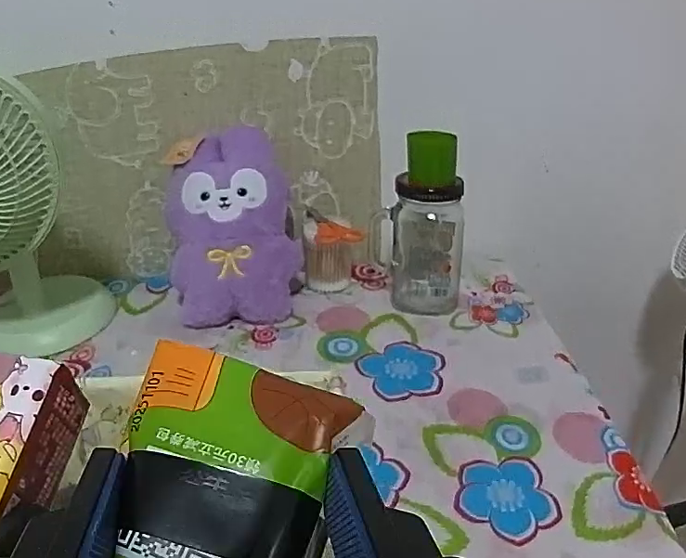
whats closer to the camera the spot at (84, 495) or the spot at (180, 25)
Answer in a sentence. Comparing the spot at (84, 495) and the spot at (180, 25), the smaller distance from the camera belongs to the spot at (84, 495).
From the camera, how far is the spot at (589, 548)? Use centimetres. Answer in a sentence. Looking through the camera, the spot at (589, 548) is about 33.4 centimetres away.
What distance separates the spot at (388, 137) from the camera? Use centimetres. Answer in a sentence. From the lens, the spot at (388, 137) is about 67.5 centimetres away.
